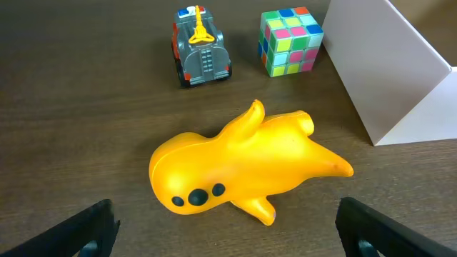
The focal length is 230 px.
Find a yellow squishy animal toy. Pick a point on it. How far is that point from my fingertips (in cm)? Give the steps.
Where the fingertips would meet: at (227, 211), depth: about 9.5 cm
Yellow squishy animal toy: at (243, 164), depth: about 16.4 cm
Ahead = object depth - fingertip depth = 16.4 - 9.5 = 6.9 cm
Right of the fingertips: about 1.0 cm
Down from the fingertips: about -0.9 cm
Straight-line distance = sqrt(ahead^2 + right^2 + down^2) = sqrt(6.9^2 + 1.0^2 + (-0.9)^2) = 7.0 cm
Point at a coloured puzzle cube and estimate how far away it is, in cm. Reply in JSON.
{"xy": [289, 41], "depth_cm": 25.1}
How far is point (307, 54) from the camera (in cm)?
27.3
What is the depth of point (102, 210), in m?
0.09
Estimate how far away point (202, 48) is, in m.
0.22
